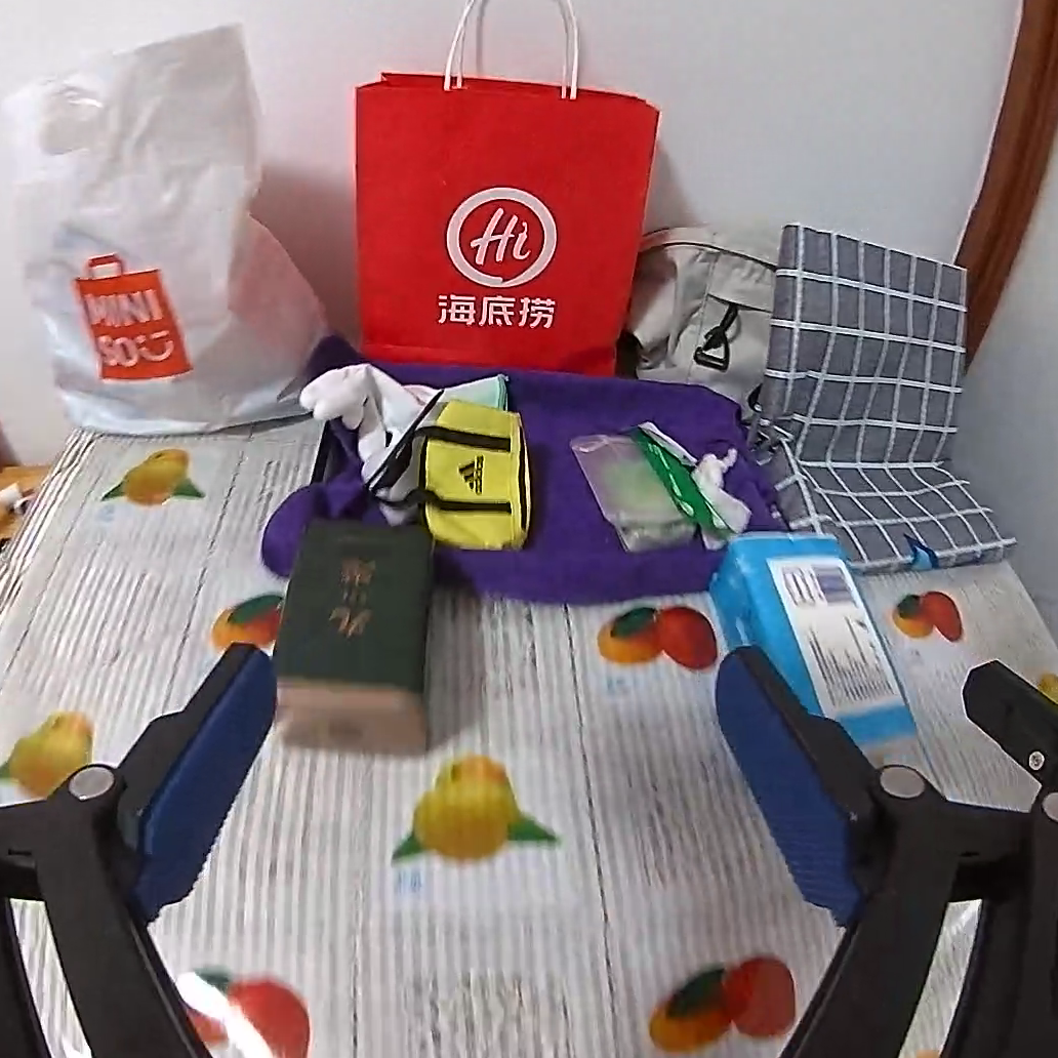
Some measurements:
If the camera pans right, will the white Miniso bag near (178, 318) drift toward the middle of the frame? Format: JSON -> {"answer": "no"}
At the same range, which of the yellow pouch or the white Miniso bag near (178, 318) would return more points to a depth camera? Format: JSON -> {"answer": "the white Miniso bag"}
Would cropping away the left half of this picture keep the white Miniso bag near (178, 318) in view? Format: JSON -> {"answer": "no"}
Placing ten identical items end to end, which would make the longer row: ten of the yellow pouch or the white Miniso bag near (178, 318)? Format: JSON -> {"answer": "the white Miniso bag"}
